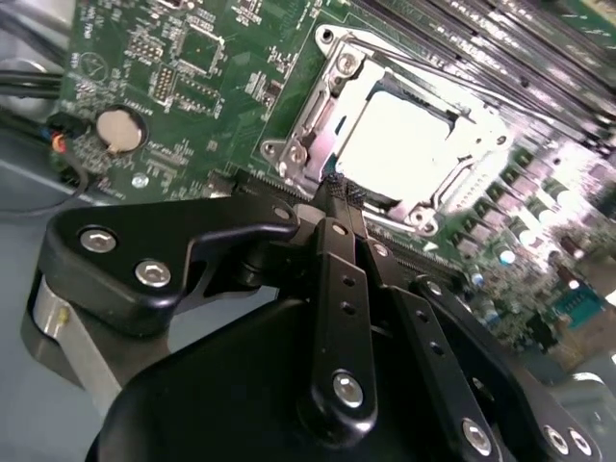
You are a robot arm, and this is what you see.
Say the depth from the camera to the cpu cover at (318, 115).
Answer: 16.9 cm
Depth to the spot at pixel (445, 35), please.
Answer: 15.4 cm
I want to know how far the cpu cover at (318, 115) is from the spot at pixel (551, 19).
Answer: 9.9 cm
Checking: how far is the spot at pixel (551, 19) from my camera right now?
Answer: 15.0 cm
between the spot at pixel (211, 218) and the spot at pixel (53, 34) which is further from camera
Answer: the spot at pixel (53, 34)
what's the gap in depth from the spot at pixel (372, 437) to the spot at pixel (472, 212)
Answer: 13.5 cm
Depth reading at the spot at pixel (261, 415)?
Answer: 6.0 cm
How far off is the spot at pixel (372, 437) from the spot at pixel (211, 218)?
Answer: 6.0 cm
